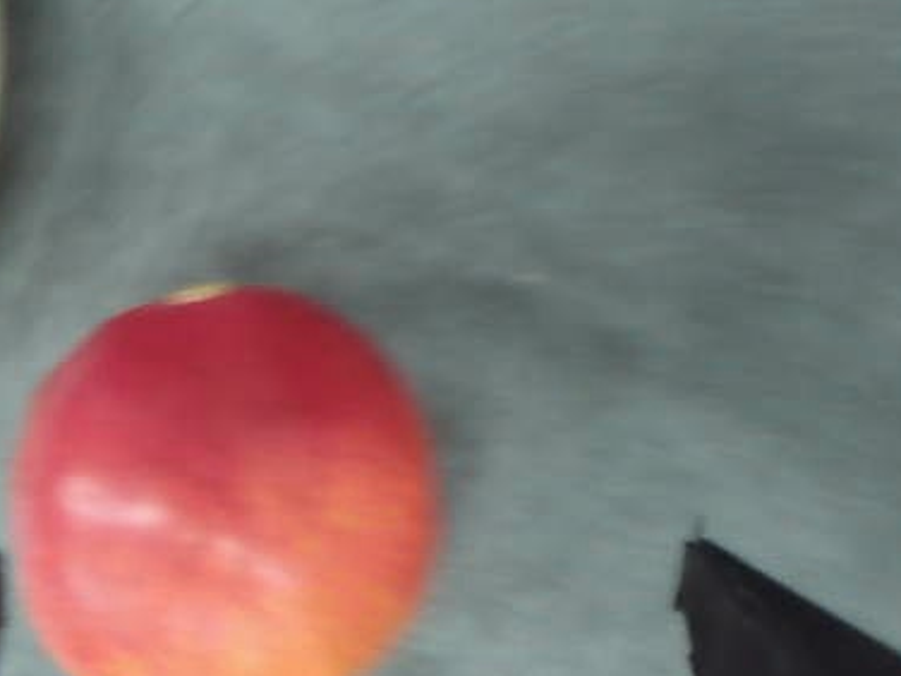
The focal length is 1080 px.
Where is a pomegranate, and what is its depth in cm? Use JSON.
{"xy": [228, 497], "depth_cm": 16.7}
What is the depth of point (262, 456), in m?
0.17
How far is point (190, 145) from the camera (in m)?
0.25
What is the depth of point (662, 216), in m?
0.23
